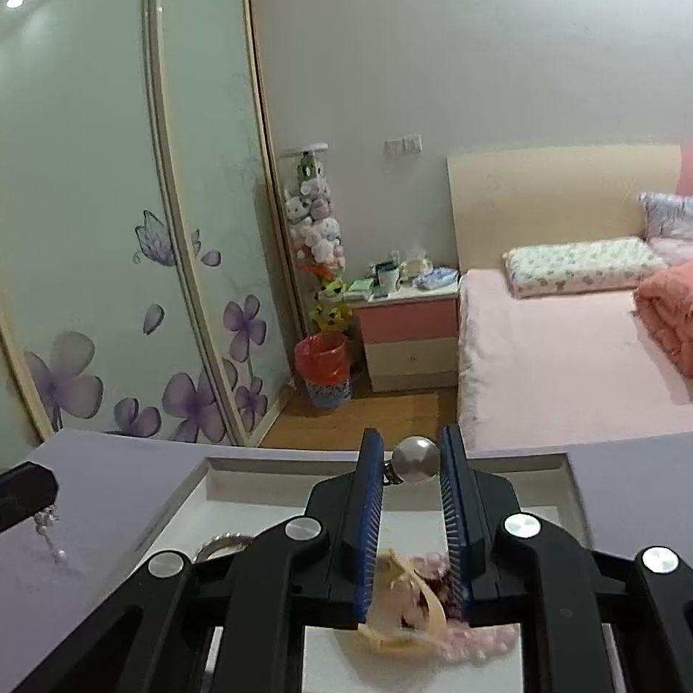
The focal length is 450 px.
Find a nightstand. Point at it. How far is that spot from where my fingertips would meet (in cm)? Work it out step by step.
Where the fingertips would meet: pixel (416, 453), depth ~ 12.9 cm
Nightstand: pixel (410, 329), depth ~ 201.3 cm
Forward = object depth - fingertip depth = 201.3 - 12.9 = 188.4 cm
Right of the fingertips ~ -1.1 cm
Down from the fingertips ~ -3.2 cm
Straight-line distance = sqrt(forward**2 + right**2 + down**2) = sqrt(188.4**2 + (-1.1)**2 + (-3.2)**2) = 188.4 cm
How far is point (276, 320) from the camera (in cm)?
218.0
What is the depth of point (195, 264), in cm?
149.2
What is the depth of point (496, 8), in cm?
177.9
